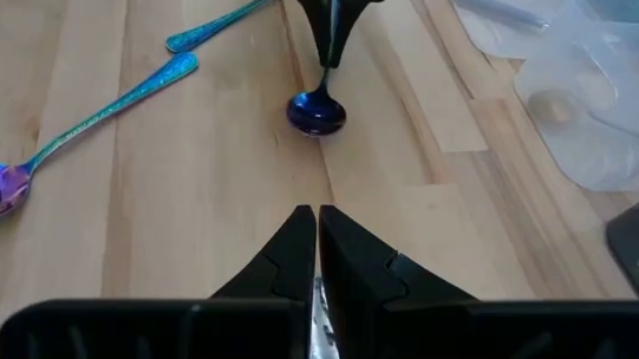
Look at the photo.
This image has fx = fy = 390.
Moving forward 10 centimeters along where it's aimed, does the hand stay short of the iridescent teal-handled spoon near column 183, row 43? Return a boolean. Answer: true
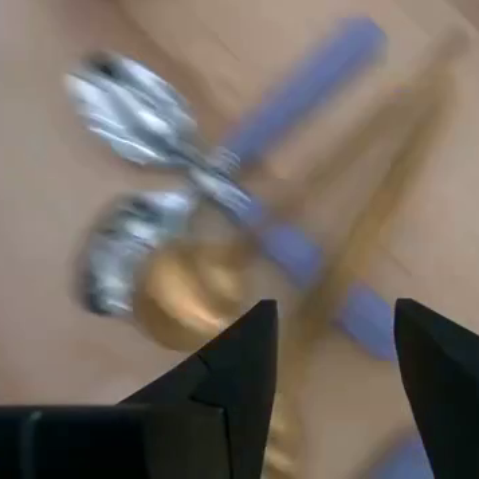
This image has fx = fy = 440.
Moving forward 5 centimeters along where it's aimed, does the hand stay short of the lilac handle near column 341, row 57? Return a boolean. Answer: true
